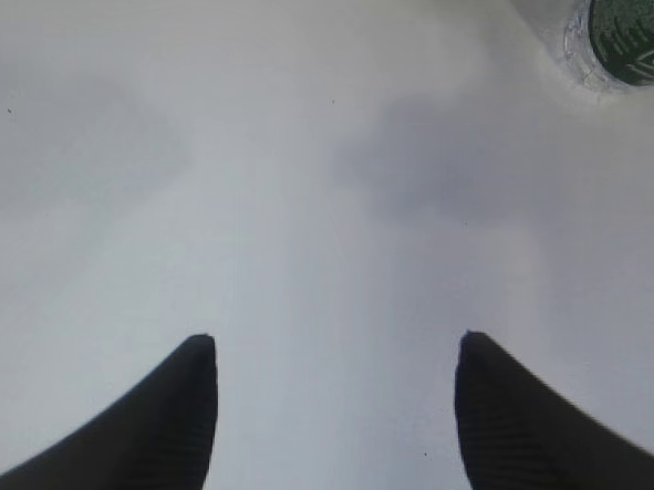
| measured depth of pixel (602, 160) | 0.29 metres |
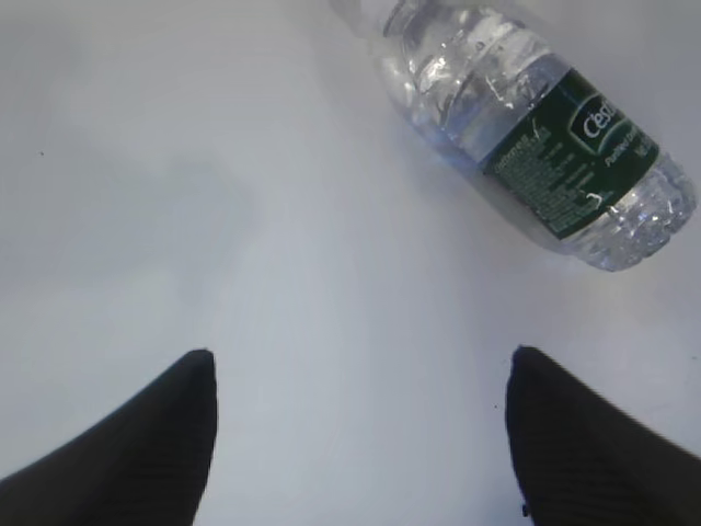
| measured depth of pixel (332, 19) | 0.29 metres |
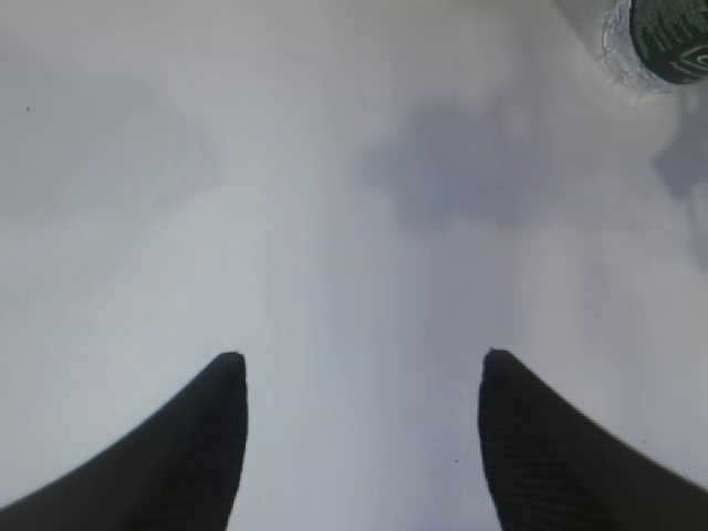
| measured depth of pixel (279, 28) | 0.26 metres |
